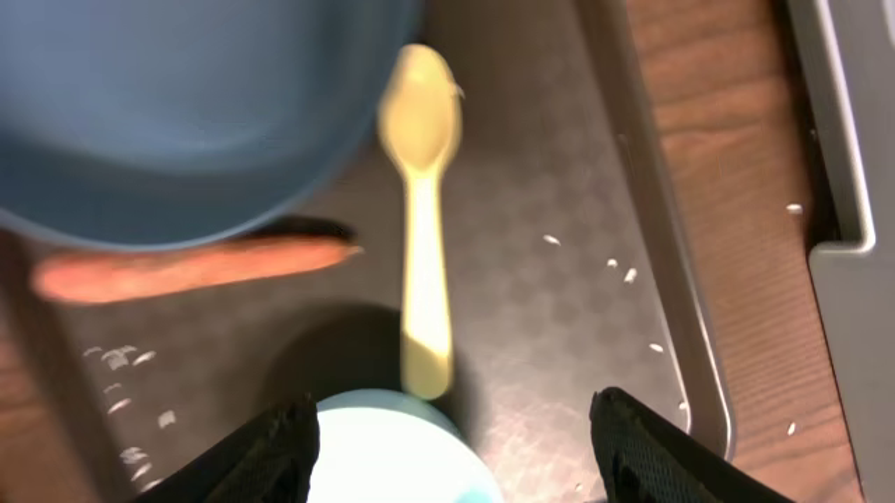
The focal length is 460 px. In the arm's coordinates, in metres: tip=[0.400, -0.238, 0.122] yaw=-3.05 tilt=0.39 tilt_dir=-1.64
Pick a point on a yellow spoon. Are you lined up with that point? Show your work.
Yellow spoon: at (421, 102)
Where the gripper would land: (431, 307)
Error right in the image ≈ -0.006 m
Error up in the image ≈ 0.091 m
Image right, in the arm's axes = (cos(yaw), sin(yaw)) = (cos(-3.05), sin(-3.05)) = (-0.996, -0.091)
Image up, in the arm's axes = (-sin(yaw), cos(yaw)) = (0.091, -0.996)
Move = error right · image right + error up · image up = -0.006 · (-0.996, -0.091) + 0.091 · (0.091, -0.996) = (0.014, -0.090) m
Target = tip + move = (0.400, -0.238) + (0.014, -0.090) = (0.414, -0.328) m
Length of the move = √(0.014² + (-0.090)²) = 0.091 m
Lined up (within 0.02 m)? 0.091 ≥ 0.02, so no
